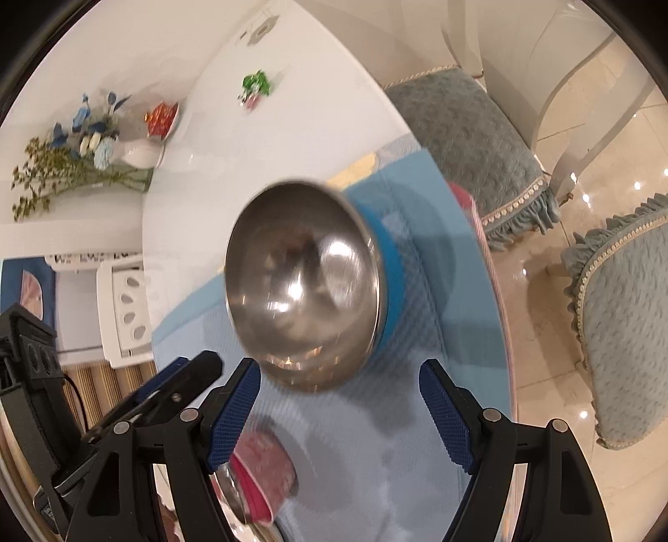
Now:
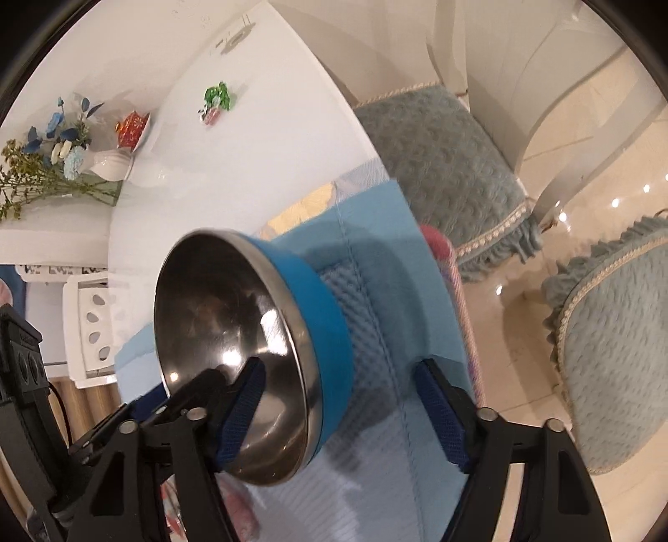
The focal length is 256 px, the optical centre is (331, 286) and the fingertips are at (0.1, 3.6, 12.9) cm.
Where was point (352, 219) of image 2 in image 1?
[395, 181]
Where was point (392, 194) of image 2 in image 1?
[426, 160]
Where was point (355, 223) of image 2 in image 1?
[398, 183]
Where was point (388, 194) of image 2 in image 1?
[423, 161]
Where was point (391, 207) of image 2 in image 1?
[426, 171]
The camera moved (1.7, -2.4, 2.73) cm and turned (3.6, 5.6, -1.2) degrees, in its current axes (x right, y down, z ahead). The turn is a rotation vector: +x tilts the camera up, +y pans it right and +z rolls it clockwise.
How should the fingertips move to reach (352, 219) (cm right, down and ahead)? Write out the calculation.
In image 1: (395, 181)
Lens distortion: too large to triangulate
Depth by eye ≈ 13.8 cm
Right of the camera = (x - centre x) × depth / focal length = (352 - 331) × 13.8 / 256 = 1.1 cm
Down from the camera = (y - centre y) × depth / focal length = (219 - 286) × 13.8 / 256 = -3.6 cm
From the fingertips = (right, down, depth) - fingertips = (1.1, -3.6, 13.8) - (0.1, 3.6, 12.9) = (1.0, -7.2, 0.9) cm
Between the fingers? no
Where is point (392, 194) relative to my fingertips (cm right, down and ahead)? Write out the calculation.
In image 1: (426, 160)
Lens distortion: too large to triangulate
Depth by eye ≈ 12.8 cm
Right of the camera ≈ 3.3 cm
Down from the camera ≈ -4.9 cm
From the fingertips = (right, down, depth) - fingertips = (3.3, -4.9, 12.8) - (0.1, 3.6, 12.9) = (3.2, -8.5, -0.1) cm
Between the fingers? no
